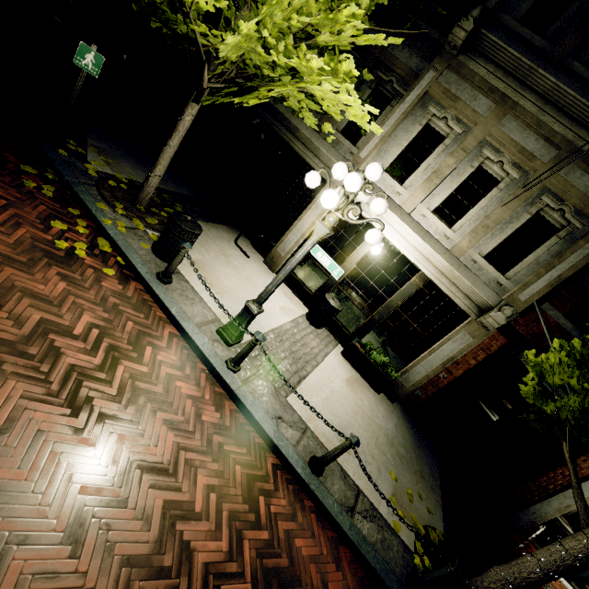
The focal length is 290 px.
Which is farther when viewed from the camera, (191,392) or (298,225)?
(298,225)

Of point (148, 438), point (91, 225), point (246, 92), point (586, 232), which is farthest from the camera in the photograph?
point (246, 92)

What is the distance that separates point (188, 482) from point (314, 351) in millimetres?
4293

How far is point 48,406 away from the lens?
2896 millimetres

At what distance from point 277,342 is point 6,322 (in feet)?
13.8

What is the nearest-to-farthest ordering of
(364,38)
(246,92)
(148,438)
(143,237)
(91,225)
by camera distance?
(148,438) → (364,38) → (91,225) → (143,237) → (246,92)

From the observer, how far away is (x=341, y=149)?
8.24 m

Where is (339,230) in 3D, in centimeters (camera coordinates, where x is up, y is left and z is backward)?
(178, -124, -820)

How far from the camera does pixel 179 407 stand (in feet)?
12.6

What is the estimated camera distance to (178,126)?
582 cm

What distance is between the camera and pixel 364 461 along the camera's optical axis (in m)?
5.38

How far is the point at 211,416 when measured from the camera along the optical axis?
160 inches

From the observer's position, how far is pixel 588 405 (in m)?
4.32

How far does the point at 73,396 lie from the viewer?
3.11 meters

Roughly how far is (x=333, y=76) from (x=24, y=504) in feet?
18.1

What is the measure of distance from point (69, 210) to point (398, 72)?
8001mm

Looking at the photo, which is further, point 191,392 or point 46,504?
point 191,392

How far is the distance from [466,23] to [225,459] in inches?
365

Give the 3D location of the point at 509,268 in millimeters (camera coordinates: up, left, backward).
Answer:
(604, -4951, -6785)

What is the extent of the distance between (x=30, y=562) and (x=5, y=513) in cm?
41

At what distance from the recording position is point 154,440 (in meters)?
3.33

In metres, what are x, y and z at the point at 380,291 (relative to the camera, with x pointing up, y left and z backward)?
(0.09, -2.32, -7.94)

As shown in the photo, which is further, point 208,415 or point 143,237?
point 143,237
